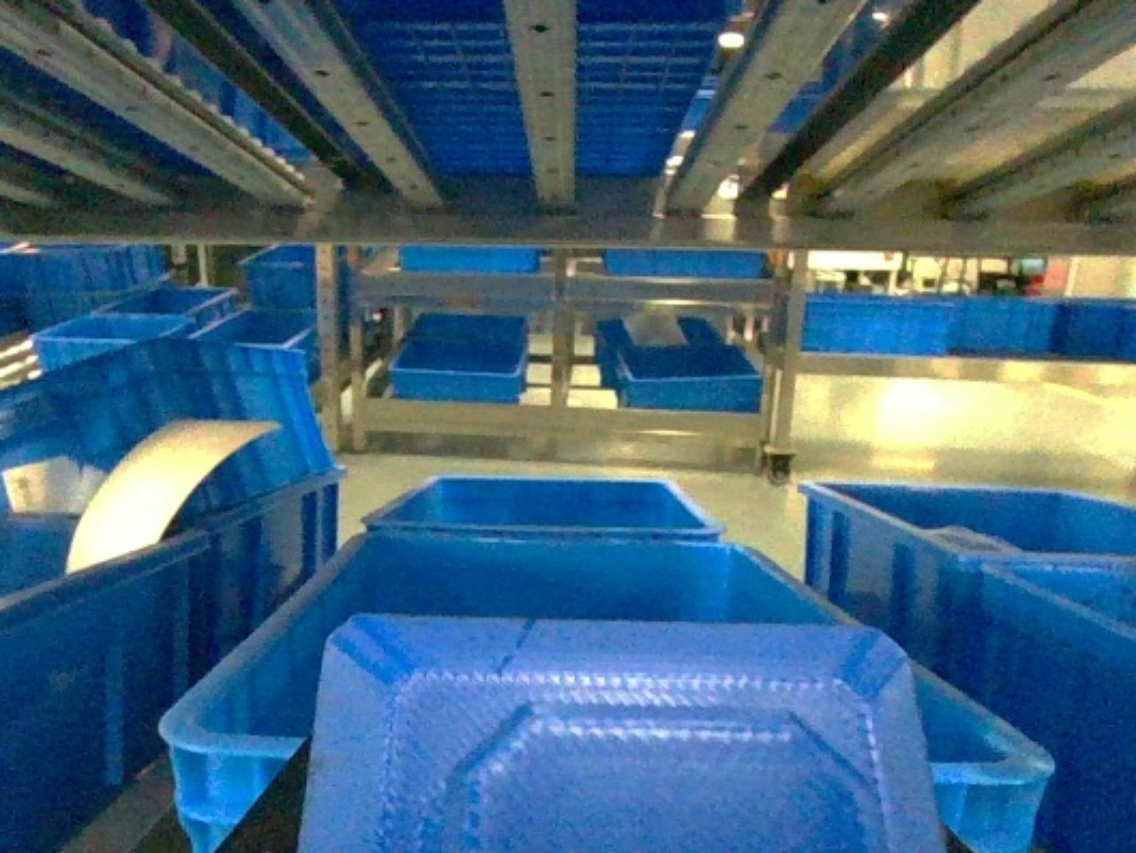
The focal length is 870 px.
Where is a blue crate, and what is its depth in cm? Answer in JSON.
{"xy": [556, 824], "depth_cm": 6.4}
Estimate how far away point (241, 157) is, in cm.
80.4
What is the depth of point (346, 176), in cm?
97.5
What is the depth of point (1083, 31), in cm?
45.9
